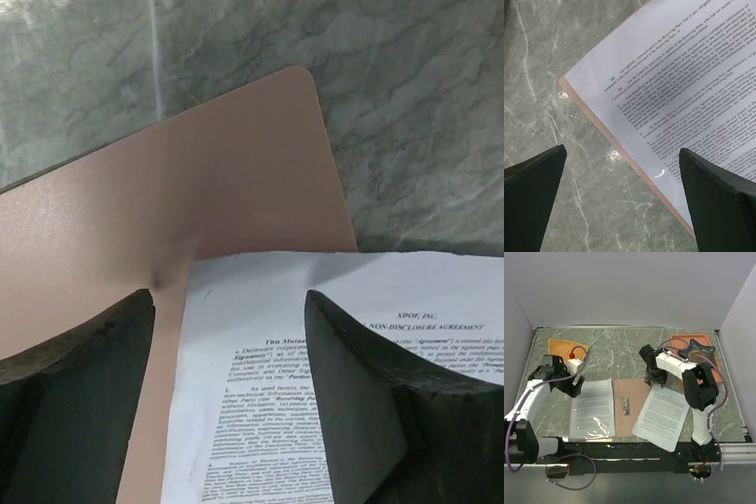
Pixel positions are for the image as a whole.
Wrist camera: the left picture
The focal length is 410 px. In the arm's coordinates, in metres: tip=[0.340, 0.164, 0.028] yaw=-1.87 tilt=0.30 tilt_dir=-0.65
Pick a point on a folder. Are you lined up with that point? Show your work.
Folder: pixel (108, 210)
Where the gripper would land: (225, 277)
Error right in the picture ~ -0.038 m
Error up in the picture ~ 0.033 m
Picture right, in the arm's axes = (cos(yaw), sin(yaw)) = (cos(-1.87), sin(-1.87)) = (-0.295, -0.956)
Picture up, in the arm's axes = (-sin(yaw), cos(yaw)) = (0.956, -0.295)
Move = error right * picture right + error up * picture up = -0.038 * (-0.295, -0.956) + 0.033 * (0.956, -0.295) = (0.043, 0.027) m
New position = tip + move = (0.340, 0.164) + (0.043, 0.027) = (0.383, 0.191) m
Distance to move = sqrt(0.043**2 + 0.027**2) = 0.051 m
Lined up (within 0.02 m)? 0.051 >= 0.02, so no
